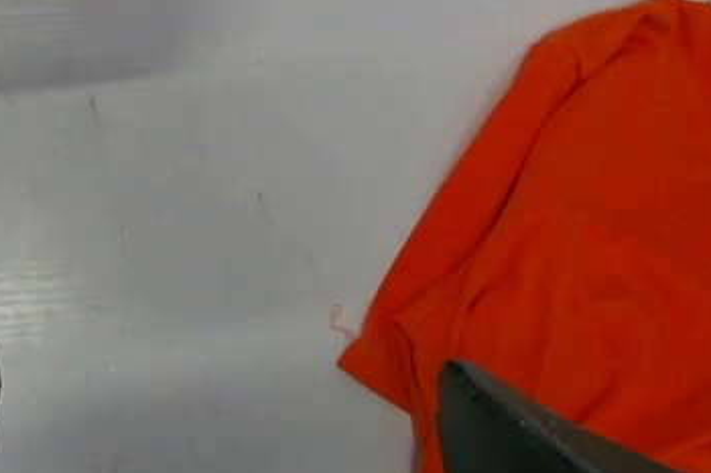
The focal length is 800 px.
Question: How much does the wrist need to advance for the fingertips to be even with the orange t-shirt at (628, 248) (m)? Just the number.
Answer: 0.178

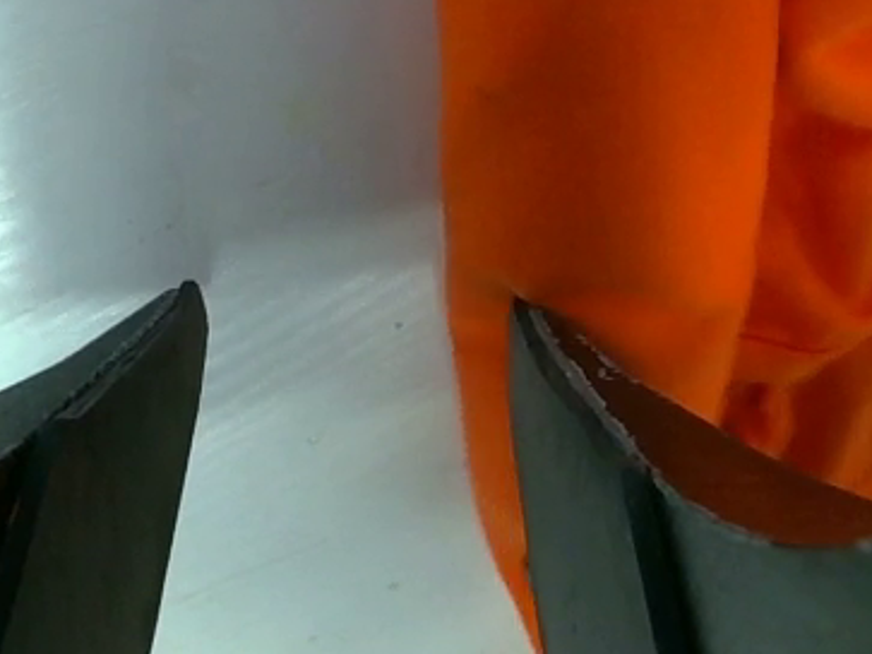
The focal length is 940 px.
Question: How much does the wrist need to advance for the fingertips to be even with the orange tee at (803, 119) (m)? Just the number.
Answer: 0.026

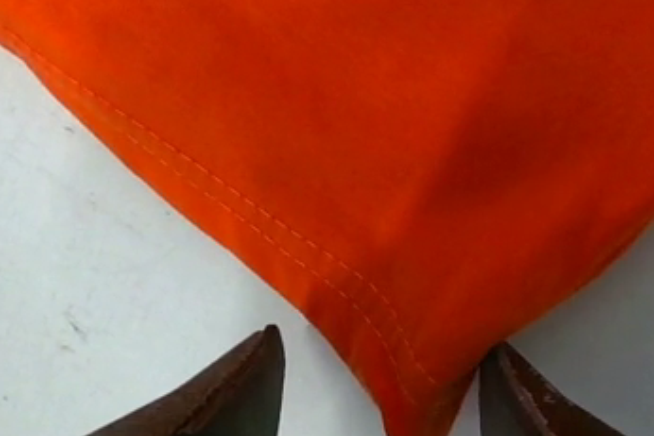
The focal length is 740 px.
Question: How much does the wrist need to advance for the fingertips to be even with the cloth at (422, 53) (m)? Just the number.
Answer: 0.034

